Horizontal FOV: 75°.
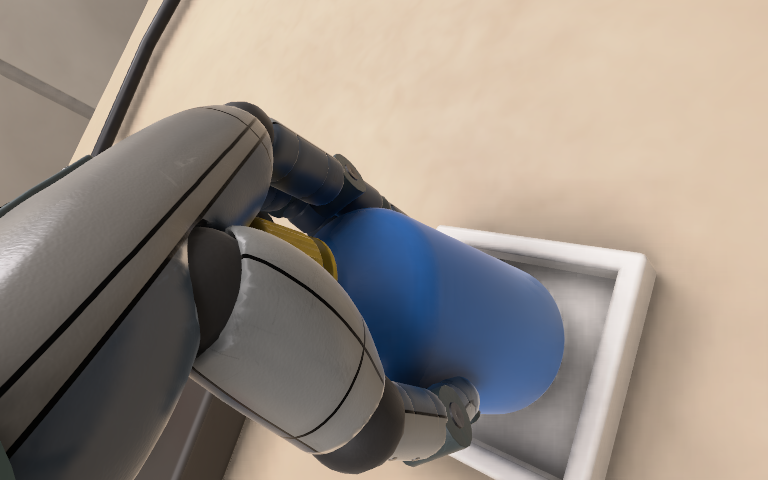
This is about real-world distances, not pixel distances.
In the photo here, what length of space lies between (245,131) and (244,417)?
0.290m

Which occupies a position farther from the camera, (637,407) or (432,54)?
(432,54)

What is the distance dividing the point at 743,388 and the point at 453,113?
222mm

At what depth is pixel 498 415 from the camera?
0.781ft

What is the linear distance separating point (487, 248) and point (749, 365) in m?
0.117

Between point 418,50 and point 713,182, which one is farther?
point 418,50

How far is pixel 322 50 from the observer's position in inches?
18.46

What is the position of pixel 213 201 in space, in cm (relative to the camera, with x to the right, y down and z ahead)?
(-3.0, -0.7, 8.9)

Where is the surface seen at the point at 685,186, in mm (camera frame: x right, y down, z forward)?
(139, -25, 231)

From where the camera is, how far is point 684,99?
0.245 metres

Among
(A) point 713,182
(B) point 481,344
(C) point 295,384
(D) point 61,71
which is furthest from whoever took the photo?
(D) point 61,71

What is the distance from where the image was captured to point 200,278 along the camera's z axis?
0.256ft

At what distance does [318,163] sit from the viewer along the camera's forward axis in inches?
5.80

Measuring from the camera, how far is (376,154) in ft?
1.215

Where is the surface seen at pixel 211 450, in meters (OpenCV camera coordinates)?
(-0.115, 0.140, 0.334)

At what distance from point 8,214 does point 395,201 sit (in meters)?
0.278

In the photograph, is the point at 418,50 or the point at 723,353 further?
the point at 418,50

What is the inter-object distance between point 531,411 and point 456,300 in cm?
11.1

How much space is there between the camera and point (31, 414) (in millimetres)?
52

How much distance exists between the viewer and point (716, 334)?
0.204 meters

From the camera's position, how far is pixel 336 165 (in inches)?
6.14

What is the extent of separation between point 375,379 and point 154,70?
77.5cm

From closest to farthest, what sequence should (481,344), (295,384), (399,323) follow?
1. (295,384)
2. (399,323)
3. (481,344)
